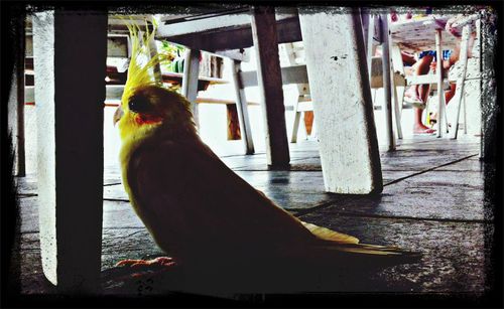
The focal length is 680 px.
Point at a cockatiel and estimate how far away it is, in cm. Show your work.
Pixel: (211, 193)
Edge pixels: (114, 117), (392, 264)
Apparent size = √((392 - 114)² + (264 - 117)²) = 314 px
True size ≈ 25.0 cm
Distance = focal length × true size / apparent size = 680 × 25.0 / 314 = 54.1 cm
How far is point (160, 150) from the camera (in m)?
0.538
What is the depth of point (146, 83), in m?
0.560
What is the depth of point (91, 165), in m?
0.522
